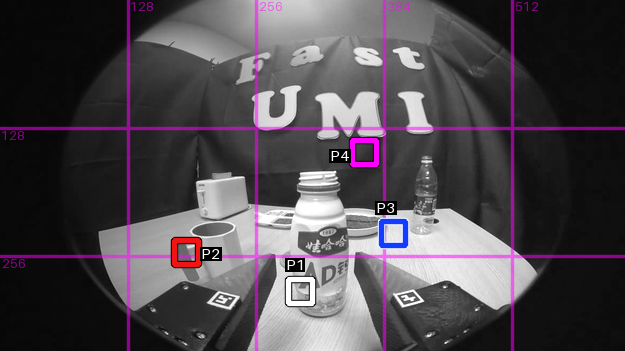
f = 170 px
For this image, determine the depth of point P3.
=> 393 mm or so.
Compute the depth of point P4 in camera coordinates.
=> That's 817 mm.
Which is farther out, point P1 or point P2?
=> Point P2 lies farther out.
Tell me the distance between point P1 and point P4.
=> About 773 mm.
